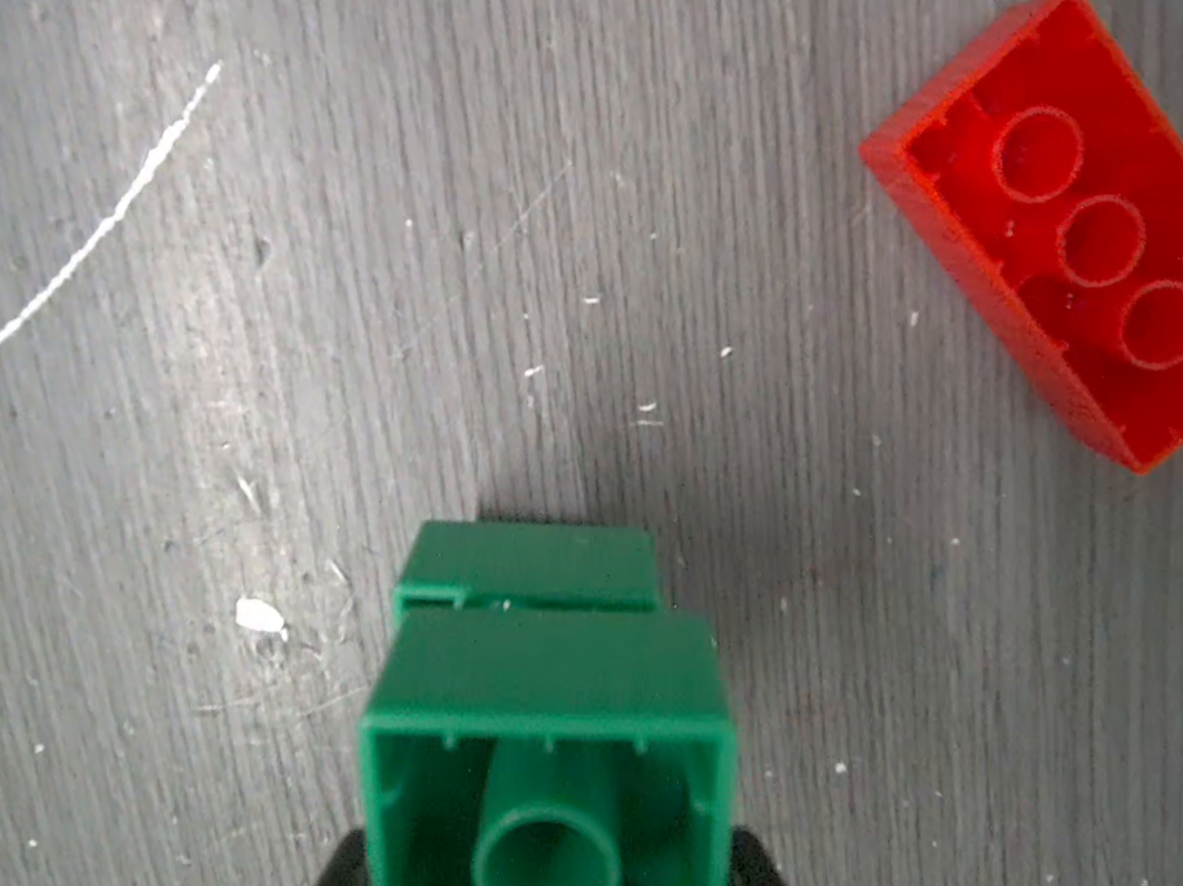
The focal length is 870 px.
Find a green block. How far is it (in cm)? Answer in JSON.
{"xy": [546, 728], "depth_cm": 7.4}
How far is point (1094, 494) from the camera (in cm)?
16.2
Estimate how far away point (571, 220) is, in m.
0.154
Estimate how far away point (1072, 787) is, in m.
0.175
